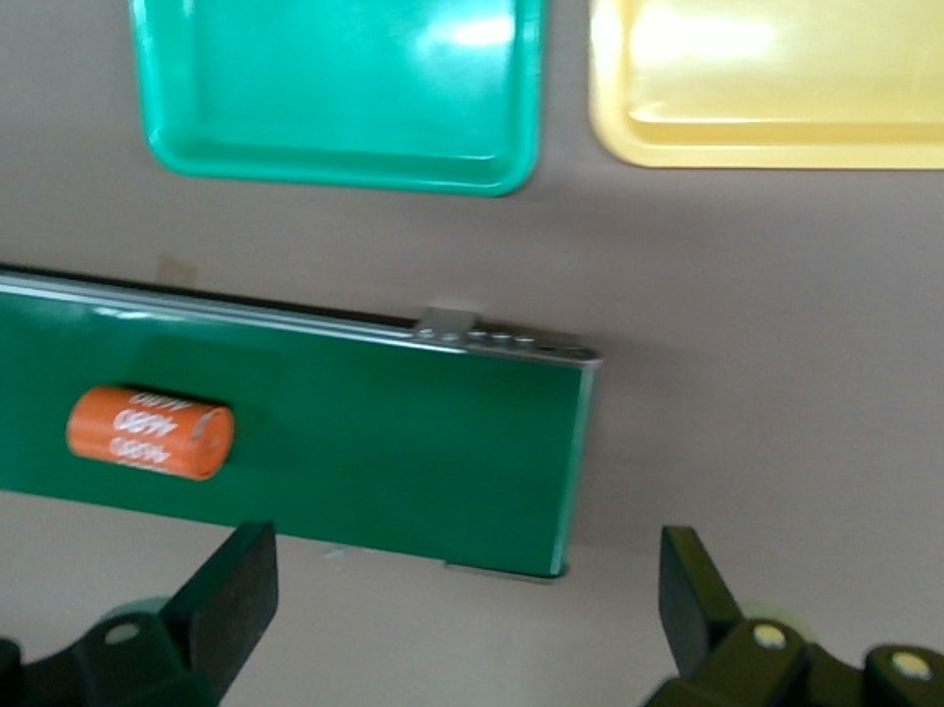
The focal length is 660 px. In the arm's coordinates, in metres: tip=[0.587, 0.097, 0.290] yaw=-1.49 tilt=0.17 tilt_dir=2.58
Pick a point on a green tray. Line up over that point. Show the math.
Green tray: pixel (346, 38)
Going straight down, the gripper lands at: (542, 282)
Offset right in the image ≈ -0.124 m
Offset up in the image ≈ 0.157 m
Image right, in the arm's axes = (cos(yaw), sin(yaw)) = (cos(-1.49), sin(-1.49)) = (0.081, -0.997)
Image up, in the arm's axes = (-sin(yaw), cos(yaw)) = (0.997, 0.081)
Move = offset right × image right + offset up × image up = -0.124 × (0.081, -0.997) + 0.157 × (0.997, 0.081) = (0.146, 0.136) m
Goal = tip + move = (0.587, 0.097) + (0.146, 0.136) = (0.733, 0.233) m
Distance to move = √(0.146² + 0.136²) = 0.200 m
Lined up before moving (within 0.02 m)? 0.200 ≥ 0.02, so no
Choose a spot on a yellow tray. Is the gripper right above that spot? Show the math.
Yellow tray: pixel (797, 29)
Going straight down, the gripper lands at: (542, 282)
Offset right in the image ≈ 0.151 m
Offset up in the image ≈ 0.157 m
Image right, in the arm's axes = (cos(yaw), sin(yaw)) = (cos(-1.49), sin(-1.49)) = (0.081, -0.997)
Image up, in the arm's axes = (-sin(yaw), cos(yaw)) = (0.997, 0.081)
Move = offset right × image right + offset up × image up = 0.151 × (0.081, -0.997) + 0.157 × (0.997, 0.081) = (0.169, -0.138) m
Goal = tip + move = (0.587, 0.097) + (0.169, -0.138) = (0.756, -0.041) m
Distance to move = √(0.169² + (-0.138)²) = 0.218 m
Lined up (within 0.02 m)? 0.218 ≥ 0.02, so no
